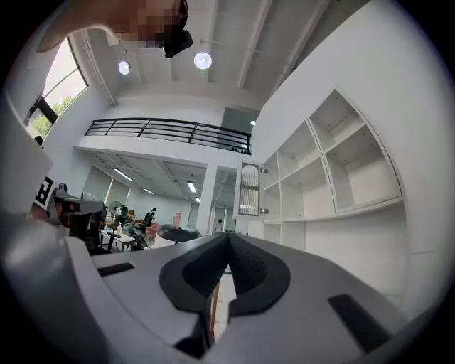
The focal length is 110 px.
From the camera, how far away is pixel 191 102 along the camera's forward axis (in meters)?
3.36

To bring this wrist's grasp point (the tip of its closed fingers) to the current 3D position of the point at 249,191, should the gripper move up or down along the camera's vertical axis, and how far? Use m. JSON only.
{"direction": "down", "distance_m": 0.061}

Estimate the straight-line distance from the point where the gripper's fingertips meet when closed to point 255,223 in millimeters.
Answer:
1714

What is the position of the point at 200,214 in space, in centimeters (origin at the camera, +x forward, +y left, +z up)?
(186.7, 51.4, -63.6)

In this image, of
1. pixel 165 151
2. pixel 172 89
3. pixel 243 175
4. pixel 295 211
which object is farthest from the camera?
pixel 172 89

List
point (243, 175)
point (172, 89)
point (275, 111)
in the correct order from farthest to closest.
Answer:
point (172, 89) > point (275, 111) > point (243, 175)

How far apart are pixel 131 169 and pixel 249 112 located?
5.12m

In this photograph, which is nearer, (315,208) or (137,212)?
(315,208)

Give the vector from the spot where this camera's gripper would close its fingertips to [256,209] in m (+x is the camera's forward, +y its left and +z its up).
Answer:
(0.890, -0.278, -0.236)

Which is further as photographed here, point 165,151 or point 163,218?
point 163,218

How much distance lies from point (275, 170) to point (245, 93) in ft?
14.36

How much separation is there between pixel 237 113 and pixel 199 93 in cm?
165.6

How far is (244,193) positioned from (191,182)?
9.017ft

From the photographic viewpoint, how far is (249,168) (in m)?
1.15

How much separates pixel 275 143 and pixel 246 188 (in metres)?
0.89

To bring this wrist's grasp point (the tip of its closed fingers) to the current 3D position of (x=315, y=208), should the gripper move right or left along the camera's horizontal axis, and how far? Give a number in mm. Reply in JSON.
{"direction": "right", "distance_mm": 665}

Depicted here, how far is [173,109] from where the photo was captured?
3157mm

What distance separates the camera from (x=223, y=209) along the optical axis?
22.843 feet

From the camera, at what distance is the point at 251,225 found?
5.853 ft

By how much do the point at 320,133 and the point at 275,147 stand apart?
95.2cm

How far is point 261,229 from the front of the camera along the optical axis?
4.580 ft

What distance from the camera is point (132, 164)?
3082mm

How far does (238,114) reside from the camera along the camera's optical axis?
12.312 ft

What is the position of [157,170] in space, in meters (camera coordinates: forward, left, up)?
(3.319, 2.459, 0.322)

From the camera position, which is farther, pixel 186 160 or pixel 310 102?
pixel 186 160

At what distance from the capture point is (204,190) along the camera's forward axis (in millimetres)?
2044

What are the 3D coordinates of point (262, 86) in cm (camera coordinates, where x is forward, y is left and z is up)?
(353.7, -144.9, 395.9)
